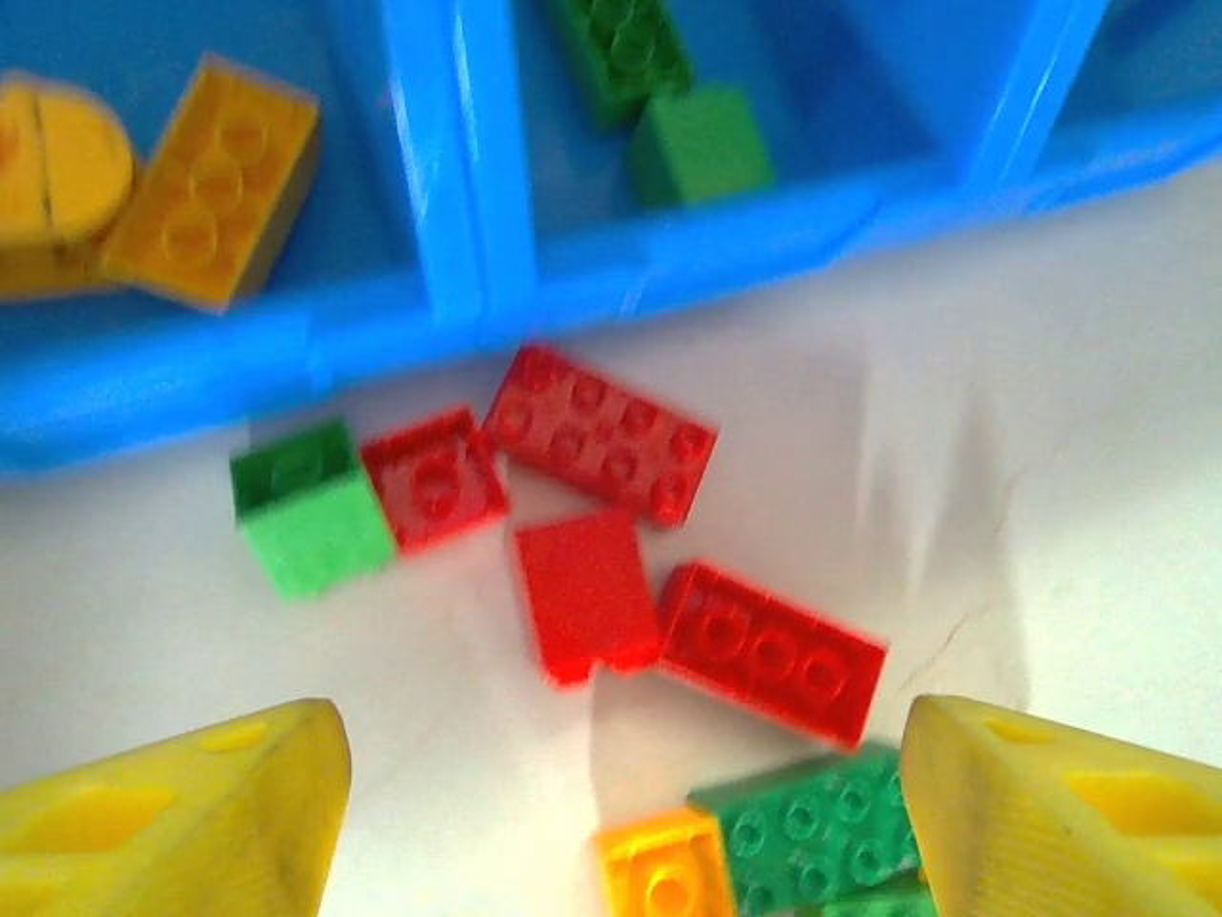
**If the arm must approach the green brick at (308, 507) from the side without crossing over the green lego at (816, 831) in the image, should it come from the right or left?**
Left.

**Switching this landscape shot to portrait by rotating it 90 degrees to the right, is the green brick at (308, 507) above or below the red lego at (562, 419)?**
Above.

**In this photo, which way should my eyes move to go from the green lego at (816, 831) to the red lego at (562, 419), right or left?**
Left.

**Which of the green brick at (308, 507) or the green lego at (816, 831) leaves more empty space between itself and the bottom of the image?**
The green brick.

**Reading the picture downward from its upper edge, which comes last, the green lego at (816, 831) or the red lego at (562, 419)?**
The green lego.

